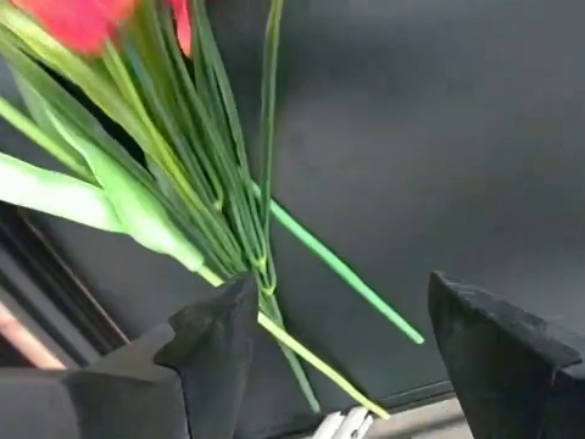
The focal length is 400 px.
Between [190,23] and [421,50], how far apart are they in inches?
3.26

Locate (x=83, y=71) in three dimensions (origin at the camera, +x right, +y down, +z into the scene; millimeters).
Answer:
(-64, -45, 123)

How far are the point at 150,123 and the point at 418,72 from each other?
0.100m

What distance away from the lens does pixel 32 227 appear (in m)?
0.174

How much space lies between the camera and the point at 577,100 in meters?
0.157

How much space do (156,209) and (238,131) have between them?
0.043 meters

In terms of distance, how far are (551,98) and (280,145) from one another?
0.113m

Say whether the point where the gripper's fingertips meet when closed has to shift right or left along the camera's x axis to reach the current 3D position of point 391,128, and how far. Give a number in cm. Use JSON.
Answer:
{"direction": "right", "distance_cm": 2.6}

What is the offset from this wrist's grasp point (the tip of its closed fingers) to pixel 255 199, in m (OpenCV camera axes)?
(-0.031, -0.029, 0.062)

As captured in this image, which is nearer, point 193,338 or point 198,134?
point 193,338

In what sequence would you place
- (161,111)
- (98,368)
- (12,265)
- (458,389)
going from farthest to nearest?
(12,265), (161,111), (458,389), (98,368)

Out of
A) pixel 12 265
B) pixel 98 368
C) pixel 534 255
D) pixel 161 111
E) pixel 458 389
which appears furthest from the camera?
pixel 534 255

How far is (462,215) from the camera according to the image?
0.601ft

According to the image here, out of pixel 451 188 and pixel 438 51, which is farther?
pixel 451 188

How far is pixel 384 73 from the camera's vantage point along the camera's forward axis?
0.493ft

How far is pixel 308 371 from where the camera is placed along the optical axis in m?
0.234

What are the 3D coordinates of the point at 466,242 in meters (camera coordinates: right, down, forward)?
(0.086, 0.011, 0.191)

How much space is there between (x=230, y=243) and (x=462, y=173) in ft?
0.348

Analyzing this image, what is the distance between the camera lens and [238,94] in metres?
0.150

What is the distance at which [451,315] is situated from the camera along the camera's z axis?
0.290 ft

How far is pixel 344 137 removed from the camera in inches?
6.40

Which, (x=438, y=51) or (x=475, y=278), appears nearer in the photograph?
(x=438, y=51)

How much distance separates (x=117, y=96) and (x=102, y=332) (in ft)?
0.418

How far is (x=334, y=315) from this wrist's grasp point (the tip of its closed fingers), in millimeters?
108

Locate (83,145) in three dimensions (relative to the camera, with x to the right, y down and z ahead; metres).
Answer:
(-0.069, -0.025, 0.135)

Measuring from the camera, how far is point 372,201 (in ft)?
0.585

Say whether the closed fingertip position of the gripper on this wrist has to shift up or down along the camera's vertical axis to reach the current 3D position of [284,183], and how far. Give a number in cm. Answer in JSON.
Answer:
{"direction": "up", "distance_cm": 3.6}
